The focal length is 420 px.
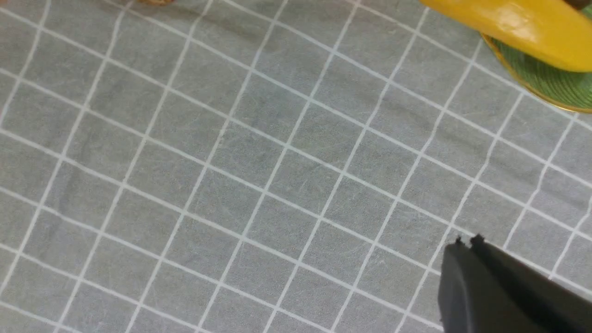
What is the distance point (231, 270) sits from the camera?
32.8 centimetres

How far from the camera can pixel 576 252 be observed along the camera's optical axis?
1.123 ft

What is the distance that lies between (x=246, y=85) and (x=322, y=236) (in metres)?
0.13

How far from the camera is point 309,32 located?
31.6 cm

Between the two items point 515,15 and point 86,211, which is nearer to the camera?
point 515,15

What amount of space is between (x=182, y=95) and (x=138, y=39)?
0.05 metres

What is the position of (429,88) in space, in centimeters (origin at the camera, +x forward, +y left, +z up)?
(32.5, -9.7, 6.7)

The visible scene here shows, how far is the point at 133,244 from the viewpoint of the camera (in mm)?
322

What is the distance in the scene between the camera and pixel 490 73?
12.83 inches

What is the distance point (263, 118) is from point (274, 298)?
0.463ft

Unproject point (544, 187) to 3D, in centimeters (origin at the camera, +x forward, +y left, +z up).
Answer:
(33.6, -19.1, -1.0)

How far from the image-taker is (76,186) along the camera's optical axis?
0.32 m

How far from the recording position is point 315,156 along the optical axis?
0.32 metres

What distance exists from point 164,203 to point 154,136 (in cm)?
5.1

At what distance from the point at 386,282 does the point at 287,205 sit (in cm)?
10.0

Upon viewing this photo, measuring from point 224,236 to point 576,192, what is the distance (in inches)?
11.16

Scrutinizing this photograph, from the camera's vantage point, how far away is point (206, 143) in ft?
1.05

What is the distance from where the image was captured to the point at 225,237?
0.33m

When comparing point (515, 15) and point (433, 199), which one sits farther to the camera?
point (433, 199)

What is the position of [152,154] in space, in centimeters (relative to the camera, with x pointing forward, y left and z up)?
(31.7, 11.5, 1.5)

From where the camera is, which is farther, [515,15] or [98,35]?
[98,35]
